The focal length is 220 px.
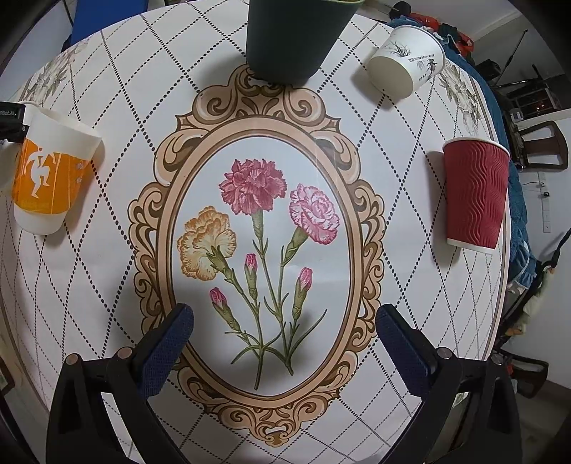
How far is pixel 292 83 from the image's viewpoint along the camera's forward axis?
153 millimetres

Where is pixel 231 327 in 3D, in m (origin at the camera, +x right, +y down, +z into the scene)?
(-0.040, 0.067, 0.160)

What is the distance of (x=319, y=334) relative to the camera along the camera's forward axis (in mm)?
174

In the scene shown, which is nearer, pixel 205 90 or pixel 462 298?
pixel 205 90

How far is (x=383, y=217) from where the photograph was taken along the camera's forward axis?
179 millimetres

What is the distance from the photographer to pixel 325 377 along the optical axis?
17.8 centimetres

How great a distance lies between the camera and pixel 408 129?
183 mm

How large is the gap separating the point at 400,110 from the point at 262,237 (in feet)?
0.653

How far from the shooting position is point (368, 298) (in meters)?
0.180

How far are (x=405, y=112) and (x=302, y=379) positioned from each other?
11.45 inches

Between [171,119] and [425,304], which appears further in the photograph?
[425,304]

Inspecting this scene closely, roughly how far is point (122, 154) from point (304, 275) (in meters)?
0.181

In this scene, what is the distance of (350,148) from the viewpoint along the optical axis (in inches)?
6.73

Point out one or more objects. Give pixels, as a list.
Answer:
- dark green cup (293,36)
- red ribbed cup (475,196)
- orange-and-white cup (50,171)

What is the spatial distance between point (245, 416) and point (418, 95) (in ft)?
1.333

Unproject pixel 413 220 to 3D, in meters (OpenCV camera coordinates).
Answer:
(0.126, -0.021, 0.186)

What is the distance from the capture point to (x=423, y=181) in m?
0.188

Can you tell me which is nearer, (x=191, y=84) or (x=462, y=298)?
(x=191, y=84)
